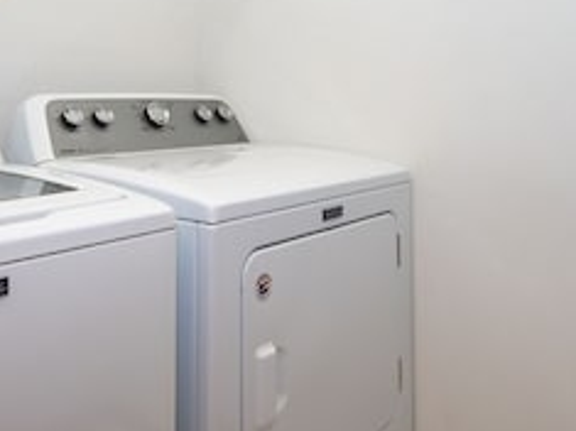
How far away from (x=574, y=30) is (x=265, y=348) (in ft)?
3.40

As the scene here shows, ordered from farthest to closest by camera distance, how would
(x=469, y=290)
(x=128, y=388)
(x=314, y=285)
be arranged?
(x=469, y=290) > (x=314, y=285) > (x=128, y=388)

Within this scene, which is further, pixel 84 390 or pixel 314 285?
pixel 314 285

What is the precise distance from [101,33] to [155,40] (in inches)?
8.6

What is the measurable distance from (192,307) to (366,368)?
1.97 feet

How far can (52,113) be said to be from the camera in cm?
161

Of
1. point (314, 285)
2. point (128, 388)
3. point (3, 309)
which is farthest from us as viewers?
point (314, 285)

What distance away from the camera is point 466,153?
1.71 metres

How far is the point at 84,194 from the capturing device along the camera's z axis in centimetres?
114

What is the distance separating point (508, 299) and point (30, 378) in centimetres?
120

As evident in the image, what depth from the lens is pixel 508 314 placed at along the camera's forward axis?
1704 mm

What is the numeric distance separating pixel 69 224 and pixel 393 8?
119 centimetres

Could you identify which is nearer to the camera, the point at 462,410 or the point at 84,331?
the point at 84,331

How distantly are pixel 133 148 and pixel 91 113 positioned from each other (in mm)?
145

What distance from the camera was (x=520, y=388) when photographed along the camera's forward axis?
1.71 meters

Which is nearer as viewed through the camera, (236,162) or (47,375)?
(47,375)

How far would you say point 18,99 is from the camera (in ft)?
5.86

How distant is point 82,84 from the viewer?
6.37 feet

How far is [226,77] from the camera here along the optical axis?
2206mm

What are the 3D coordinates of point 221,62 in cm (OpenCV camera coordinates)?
(-23, -54, 221)

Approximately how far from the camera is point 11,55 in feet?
5.75

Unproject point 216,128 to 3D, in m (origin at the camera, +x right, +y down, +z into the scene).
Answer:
(-0.23, -0.29, 2.06)

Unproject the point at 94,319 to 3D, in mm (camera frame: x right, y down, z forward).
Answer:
(-296, 153, 1006)
